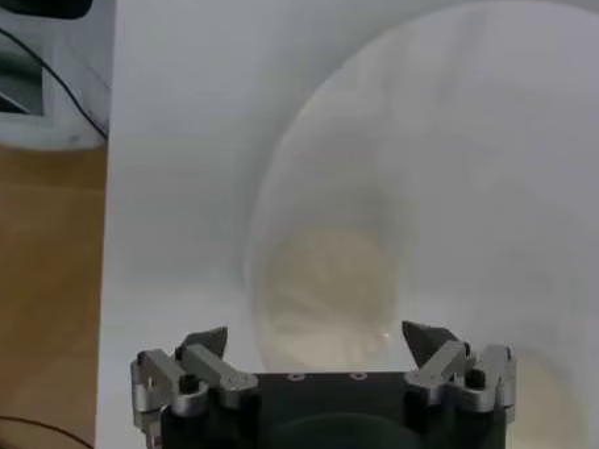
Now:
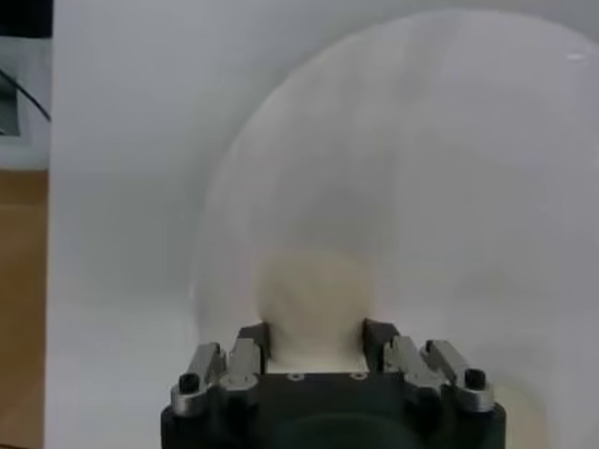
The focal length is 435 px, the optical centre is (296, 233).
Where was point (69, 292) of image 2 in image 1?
[124, 264]
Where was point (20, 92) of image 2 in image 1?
[46, 72]
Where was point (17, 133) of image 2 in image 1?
[42, 113]
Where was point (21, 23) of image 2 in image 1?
[49, 3]
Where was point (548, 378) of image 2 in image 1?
[580, 360]
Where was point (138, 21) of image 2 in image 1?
[200, 2]
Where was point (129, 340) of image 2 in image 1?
[181, 311]
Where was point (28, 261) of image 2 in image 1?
[45, 241]
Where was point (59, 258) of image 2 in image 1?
[116, 230]
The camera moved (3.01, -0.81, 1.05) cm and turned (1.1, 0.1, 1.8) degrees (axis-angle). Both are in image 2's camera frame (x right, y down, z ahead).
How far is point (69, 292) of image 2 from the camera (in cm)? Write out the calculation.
Match in image 1: (124, 264)
Lens distortion: small
Without the rotation = (124, 264) rotated by (-1.1, -0.1, -1.8) degrees = (124, 278)
Parallax in x = 124 - 69 = 55 px
Pixels from centre = 124 - 296 = -172 px
Depth = (focal length * move right - pixels from centre * move ahead) / parallax = (435 * 3.01 - (-172) * 1.05) / 55 = (1309.35 - (-180.6)) / 55 = 1489.95 / 55 = 27.1 cm
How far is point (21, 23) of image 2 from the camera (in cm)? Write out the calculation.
Match in image 1: (49, 3)
Lens distortion: small
Without the rotation = (49, 3) rotated by (-1.1, -0.1, -1.8) degrees = (43, 21)
Parallax in x = 43 - 21 = 22 px
Pixels from centre = 43 - 296 = -253 px
Depth = (focal length * move right - pixels from centre * move ahead) / parallax = (435 * 3.01 - (-253) * 1.05) / 22 = (1309.35 - (-265.65)) / 22 = 1575 / 22 = 71.6 cm
